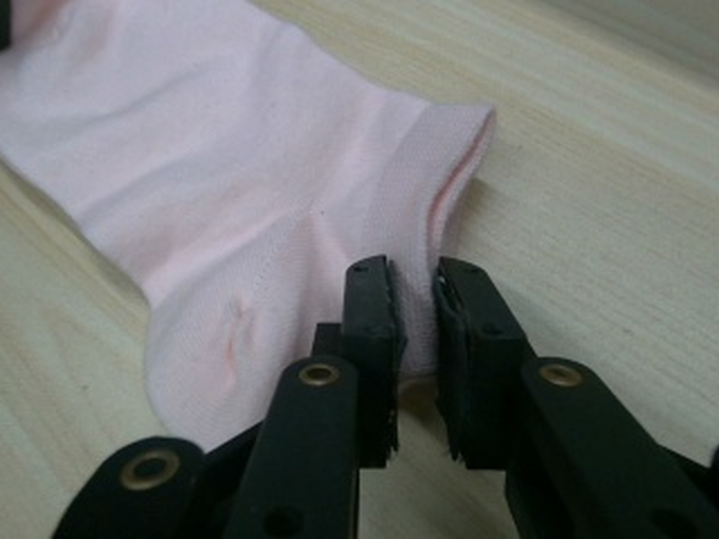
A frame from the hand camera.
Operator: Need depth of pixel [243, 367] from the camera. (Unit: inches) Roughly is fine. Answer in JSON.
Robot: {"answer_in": 4}
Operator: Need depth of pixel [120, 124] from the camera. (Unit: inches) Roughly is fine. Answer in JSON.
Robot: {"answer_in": 5}
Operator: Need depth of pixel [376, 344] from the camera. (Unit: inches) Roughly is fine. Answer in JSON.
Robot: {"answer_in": 3}
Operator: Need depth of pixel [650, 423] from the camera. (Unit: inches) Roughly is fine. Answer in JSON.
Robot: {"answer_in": 4}
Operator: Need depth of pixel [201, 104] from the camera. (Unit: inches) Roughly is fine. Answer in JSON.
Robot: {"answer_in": 5}
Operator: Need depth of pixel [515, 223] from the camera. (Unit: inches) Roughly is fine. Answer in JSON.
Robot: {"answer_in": 5}
